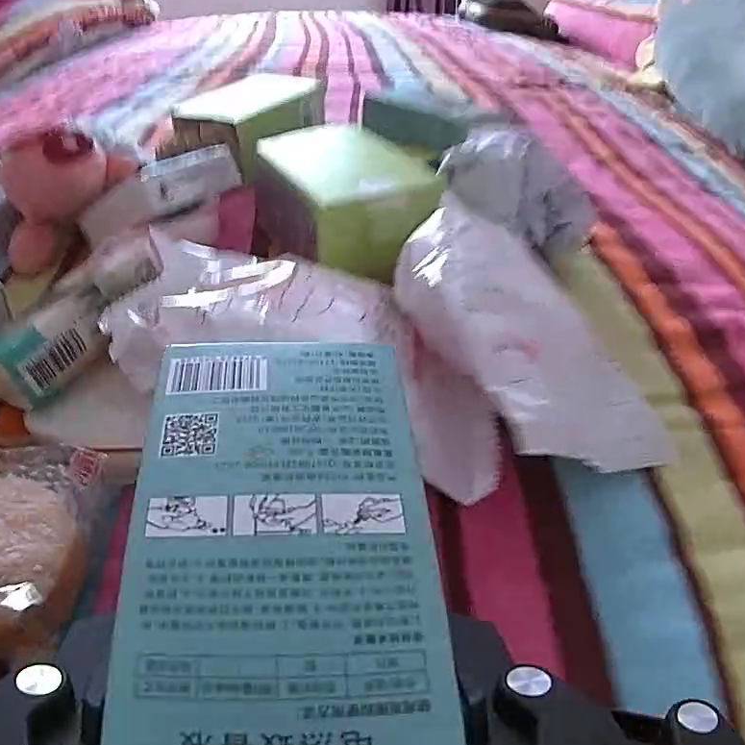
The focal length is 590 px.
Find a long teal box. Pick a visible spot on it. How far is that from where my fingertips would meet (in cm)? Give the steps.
Where the fingertips would meet: at (291, 583), depth ~ 12.9 cm
Long teal box: at (284, 580), depth ~ 8.4 cm
Ahead = object depth - fingertip depth = 8.4 - 12.9 = -4.5 cm
Right of the fingertips ~ -0.1 cm
Down from the fingertips ~ -1.3 cm
Distance = sqrt(ahead**2 + right**2 + down**2) = sqrt((-4.5)**2 + (-0.1)**2 + (-1.3)**2) = 4.7 cm
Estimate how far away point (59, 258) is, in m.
0.278
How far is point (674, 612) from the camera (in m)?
0.132
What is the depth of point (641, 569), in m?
0.143
